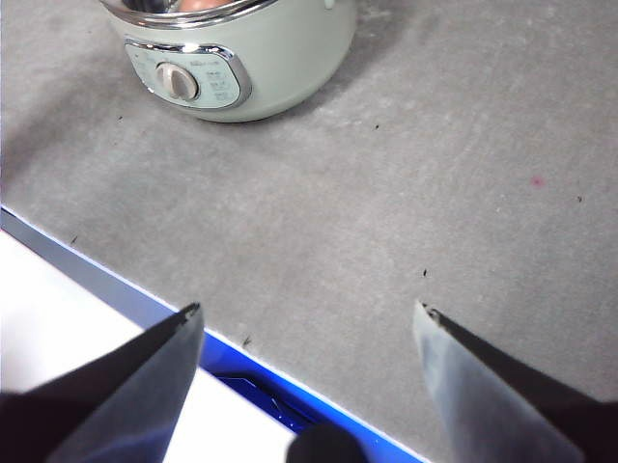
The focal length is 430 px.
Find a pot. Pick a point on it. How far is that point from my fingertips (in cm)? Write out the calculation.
Where the fingertips would meet: pixel (320, 334), depth ≈ 12.3 cm
Pot: pixel (281, 58), depth ≈ 39.0 cm
Forward = object depth - fingertip depth = 39.0 - 12.3 = 26.7 cm
Right of the fingertips ≈ -3.2 cm
Down from the fingertips ≈ -18.4 cm
Straight-line distance = √(forward² + right² + down²) = √(26.7² + (-3.2)² + (-18.4)²) = 32.6 cm
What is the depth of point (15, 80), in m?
0.57
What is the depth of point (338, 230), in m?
0.40
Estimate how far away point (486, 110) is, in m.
0.43
